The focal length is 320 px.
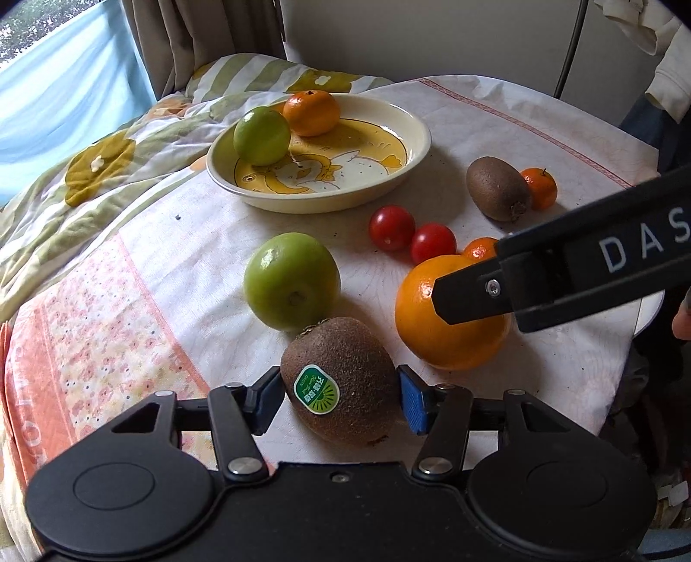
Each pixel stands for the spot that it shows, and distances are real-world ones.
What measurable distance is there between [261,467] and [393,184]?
214 mm

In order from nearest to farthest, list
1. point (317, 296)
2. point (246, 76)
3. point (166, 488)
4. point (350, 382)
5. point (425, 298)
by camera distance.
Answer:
point (166, 488), point (350, 382), point (425, 298), point (317, 296), point (246, 76)

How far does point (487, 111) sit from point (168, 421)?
476 millimetres

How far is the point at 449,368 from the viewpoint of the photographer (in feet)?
0.486

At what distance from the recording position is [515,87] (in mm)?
333

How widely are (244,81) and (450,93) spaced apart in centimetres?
80.0

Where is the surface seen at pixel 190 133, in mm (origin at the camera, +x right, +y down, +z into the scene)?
(-372, -412, 658)

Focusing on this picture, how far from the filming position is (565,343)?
17.0 centimetres

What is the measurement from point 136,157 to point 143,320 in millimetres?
673

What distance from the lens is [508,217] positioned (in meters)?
0.215

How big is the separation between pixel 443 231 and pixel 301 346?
0.398 feet

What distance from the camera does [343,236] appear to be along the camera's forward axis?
231 mm

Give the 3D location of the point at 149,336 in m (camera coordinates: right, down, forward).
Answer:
(-0.131, 0.025, 0.193)

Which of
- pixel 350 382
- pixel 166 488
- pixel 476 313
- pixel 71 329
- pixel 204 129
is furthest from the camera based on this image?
pixel 204 129

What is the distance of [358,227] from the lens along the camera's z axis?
234mm

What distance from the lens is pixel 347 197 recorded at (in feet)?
0.700

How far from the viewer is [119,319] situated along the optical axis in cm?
20.3

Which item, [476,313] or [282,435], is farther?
[282,435]

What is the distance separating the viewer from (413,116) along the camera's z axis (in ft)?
0.881

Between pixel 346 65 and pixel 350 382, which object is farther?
pixel 346 65

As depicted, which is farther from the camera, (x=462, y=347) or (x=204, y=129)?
(x=204, y=129)

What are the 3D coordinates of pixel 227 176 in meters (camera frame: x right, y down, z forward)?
(-0.099, -0.108, 0.256)

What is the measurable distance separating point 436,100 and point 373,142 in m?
0.173
